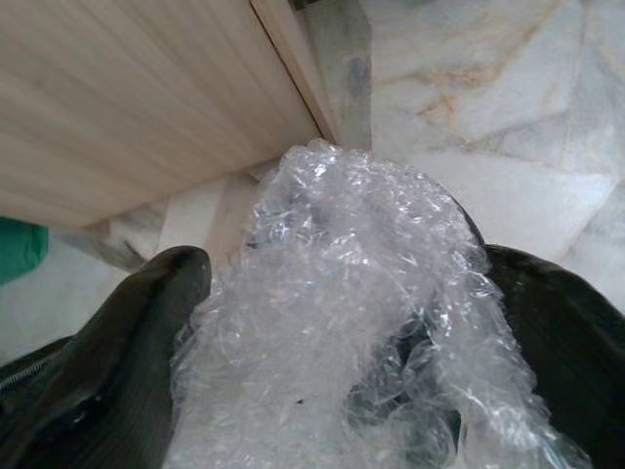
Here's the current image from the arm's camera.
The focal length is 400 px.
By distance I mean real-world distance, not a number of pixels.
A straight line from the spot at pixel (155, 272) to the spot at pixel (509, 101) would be 779 millimeters long.
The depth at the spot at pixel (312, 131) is 678 millimeters.
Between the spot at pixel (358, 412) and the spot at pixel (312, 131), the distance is 631 millimeters.
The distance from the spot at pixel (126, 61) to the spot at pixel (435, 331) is 439 millimeters.
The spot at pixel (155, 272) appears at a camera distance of 78 millimeters.
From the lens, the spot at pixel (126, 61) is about 407 millimeters away.
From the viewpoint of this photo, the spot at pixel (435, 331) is 79 millimeters away.
